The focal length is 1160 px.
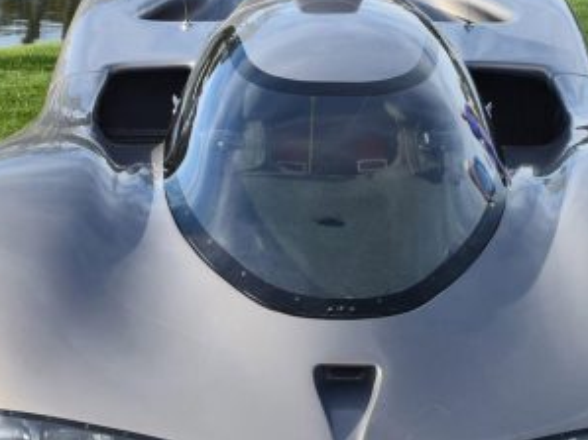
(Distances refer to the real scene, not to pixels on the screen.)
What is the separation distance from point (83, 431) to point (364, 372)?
0.64m

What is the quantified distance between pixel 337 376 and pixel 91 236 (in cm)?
83

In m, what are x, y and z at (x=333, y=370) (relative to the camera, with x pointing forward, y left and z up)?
(2.65, -0.09, -0.35)

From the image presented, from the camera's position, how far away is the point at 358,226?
3.03 metres

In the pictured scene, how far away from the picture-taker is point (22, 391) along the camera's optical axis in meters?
2.60

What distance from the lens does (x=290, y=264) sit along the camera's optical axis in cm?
293

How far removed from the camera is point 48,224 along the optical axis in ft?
10.1

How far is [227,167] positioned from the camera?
327 centimetres

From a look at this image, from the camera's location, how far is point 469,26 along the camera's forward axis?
4.91 metres

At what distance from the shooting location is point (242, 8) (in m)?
4.21

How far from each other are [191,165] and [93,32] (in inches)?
68.2

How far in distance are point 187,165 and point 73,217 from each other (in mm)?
402

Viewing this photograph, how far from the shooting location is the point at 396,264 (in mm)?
2936

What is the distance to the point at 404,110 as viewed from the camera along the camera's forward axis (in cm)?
337

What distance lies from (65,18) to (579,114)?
787 cm

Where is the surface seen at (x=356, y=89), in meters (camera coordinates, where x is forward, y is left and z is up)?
(3.39, -0.19, 0.38)

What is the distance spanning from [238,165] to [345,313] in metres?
0.66

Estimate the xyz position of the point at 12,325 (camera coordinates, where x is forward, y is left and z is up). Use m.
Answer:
(2.76, 0.66, -0.25)
